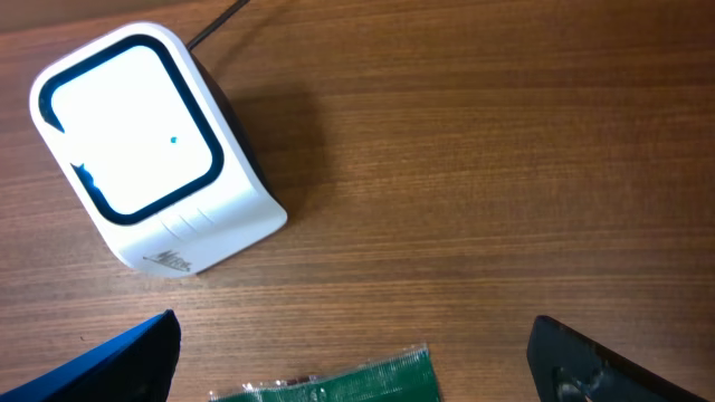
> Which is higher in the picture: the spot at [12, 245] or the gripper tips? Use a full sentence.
The spot at [12, 245] is higher in the picture.
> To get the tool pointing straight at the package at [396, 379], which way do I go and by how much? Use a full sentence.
Centering the claw on the package at [396, 379] means moving it 2.5 cm right and 11.7 cm down.
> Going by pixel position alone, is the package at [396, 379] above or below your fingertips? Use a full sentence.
The package at [396, 379] appears below the fingertips in the shot.
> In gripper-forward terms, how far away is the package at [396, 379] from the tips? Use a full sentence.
The along-axis distance from the fingertips to the package at [396, 379] works out to 8.1 cm.
